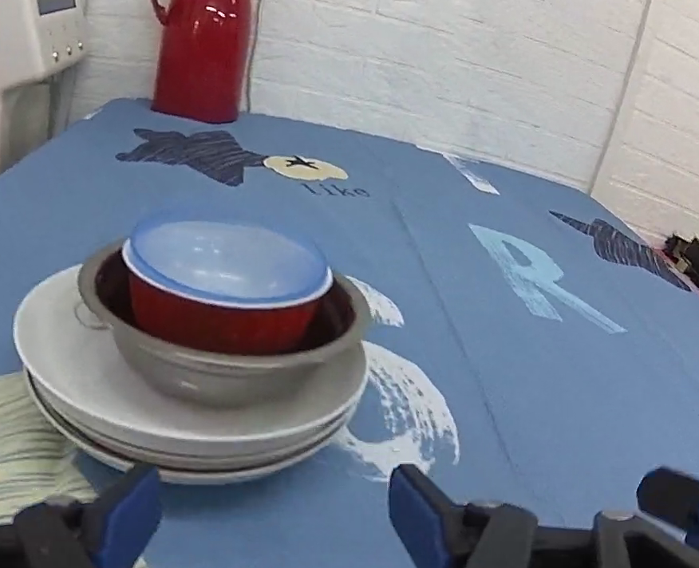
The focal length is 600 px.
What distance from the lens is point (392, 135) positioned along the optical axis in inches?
39.95

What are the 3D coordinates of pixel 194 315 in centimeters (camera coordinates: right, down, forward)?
(-6.9, 1.4, 26.0)

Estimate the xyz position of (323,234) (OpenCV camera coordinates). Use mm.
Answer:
(-24, -46, 555)

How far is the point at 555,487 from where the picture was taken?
31.9cm

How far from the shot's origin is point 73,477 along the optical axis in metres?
0.241

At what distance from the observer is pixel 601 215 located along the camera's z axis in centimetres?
94.6

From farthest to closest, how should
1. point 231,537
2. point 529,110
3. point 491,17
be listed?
point 529,110 > point 491,17 > point 231,537

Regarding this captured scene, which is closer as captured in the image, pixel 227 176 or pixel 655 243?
pixel 227 176

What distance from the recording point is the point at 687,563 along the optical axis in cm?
7.3

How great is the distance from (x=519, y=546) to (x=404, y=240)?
51.3 cm

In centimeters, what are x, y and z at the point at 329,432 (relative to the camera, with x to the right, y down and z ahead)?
(-0.9, 6.7, 26.3)

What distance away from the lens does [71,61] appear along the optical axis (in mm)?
773

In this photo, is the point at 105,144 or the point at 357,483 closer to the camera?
the point at 357,483

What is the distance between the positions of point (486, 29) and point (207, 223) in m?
0.801

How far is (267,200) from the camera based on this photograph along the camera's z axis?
0.601m

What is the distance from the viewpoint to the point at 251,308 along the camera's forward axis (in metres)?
0.260

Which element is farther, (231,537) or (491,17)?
(491,17)

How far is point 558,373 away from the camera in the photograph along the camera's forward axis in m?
0.436

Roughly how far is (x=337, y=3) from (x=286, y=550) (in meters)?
0.874

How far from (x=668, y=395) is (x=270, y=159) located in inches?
20.74

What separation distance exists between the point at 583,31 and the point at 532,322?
0.719 meters

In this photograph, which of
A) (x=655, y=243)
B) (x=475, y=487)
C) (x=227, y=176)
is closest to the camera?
(x=475, y=487)

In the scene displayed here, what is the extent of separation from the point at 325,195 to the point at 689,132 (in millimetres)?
856
